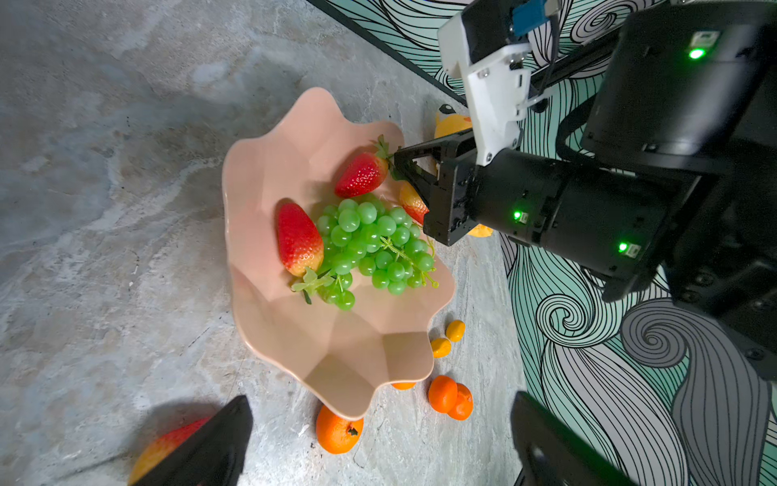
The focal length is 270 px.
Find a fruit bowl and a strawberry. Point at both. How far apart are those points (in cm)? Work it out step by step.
Fruit bowl: at (346, 351), depth ~ 24.5 cm
Strawberry: at (365, 173), depth ~ 25.9 cm
Difference across the image ~ 15.4 cm
Depth difference = 25.9 - 24.5 = 1.4 cm
Total distance = sqrt(difference across the image**2 + depth difference**2) = sqrt(15.4**2 + 1.4**2) = 15.5 cm
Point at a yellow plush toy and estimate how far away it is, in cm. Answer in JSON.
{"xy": [451, 122], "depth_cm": 43.0}
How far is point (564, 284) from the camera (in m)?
0.620
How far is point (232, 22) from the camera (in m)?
0.247
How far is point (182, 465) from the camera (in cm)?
6.3
